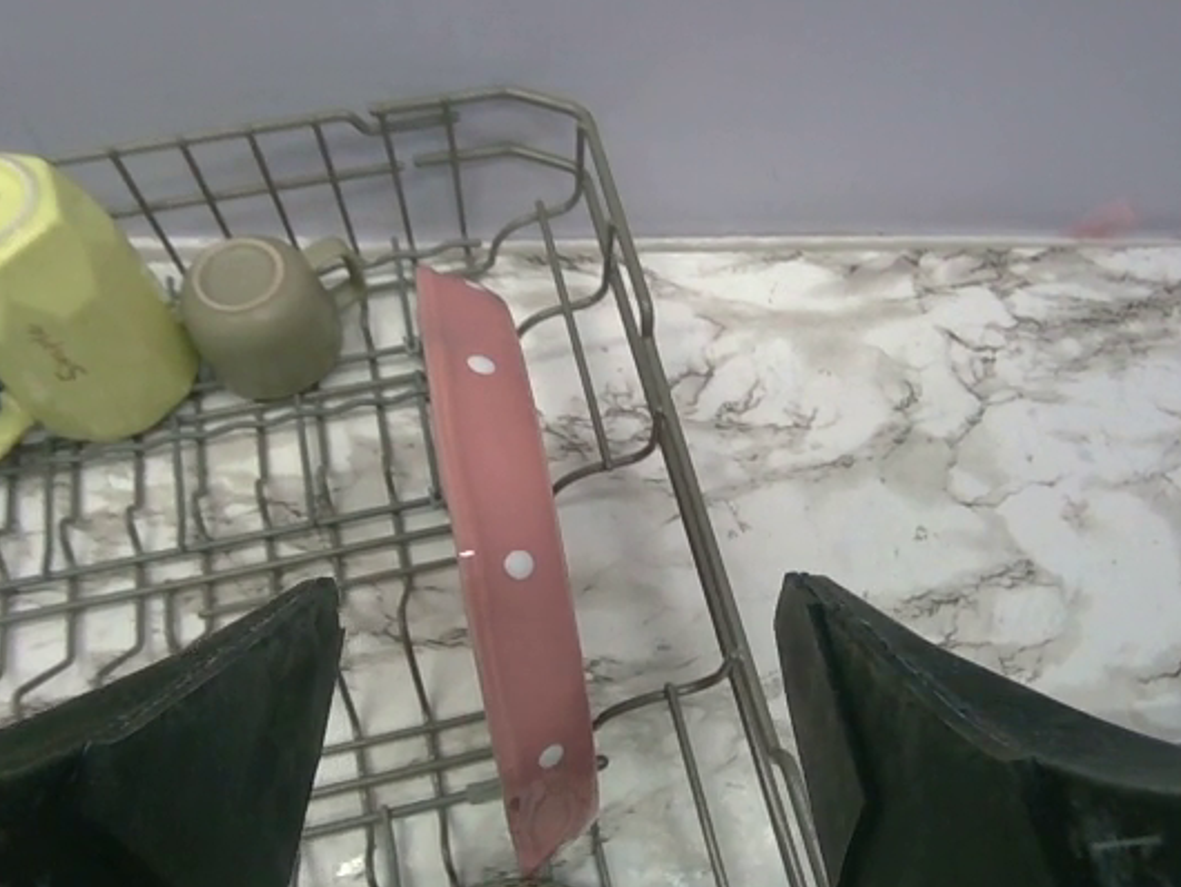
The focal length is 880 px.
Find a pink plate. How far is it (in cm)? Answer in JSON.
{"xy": [493, 469], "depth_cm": 20.7}
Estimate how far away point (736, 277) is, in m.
0.472
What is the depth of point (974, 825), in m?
0.077
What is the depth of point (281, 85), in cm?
38.8
